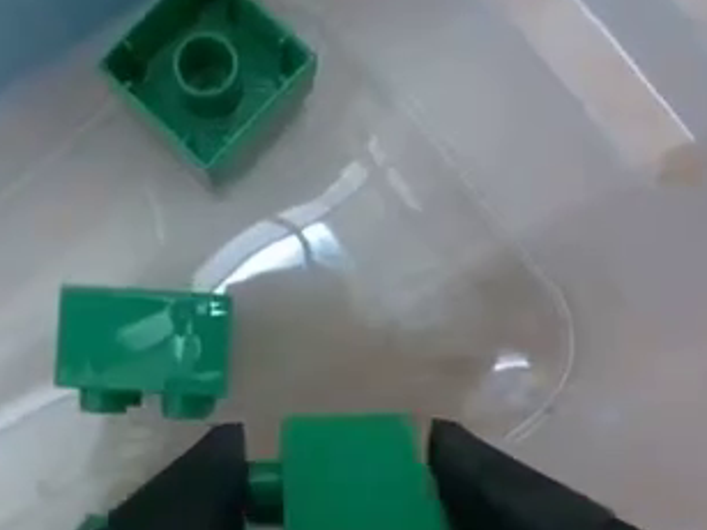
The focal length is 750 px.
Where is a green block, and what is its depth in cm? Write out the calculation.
Pixel: (213, 67)
Edges: (157, 130), (268, 13)
Size in the image = √((268 - 157)² + (130 - 13)²) = 161 px
Real size ≈ 3.3 cm
Depth = focal length · real size / size in the image = 750 · 3.3 / 161 = 15.4 cm
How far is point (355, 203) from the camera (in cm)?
17.8
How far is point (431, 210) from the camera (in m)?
0.178
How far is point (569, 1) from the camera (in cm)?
17.7
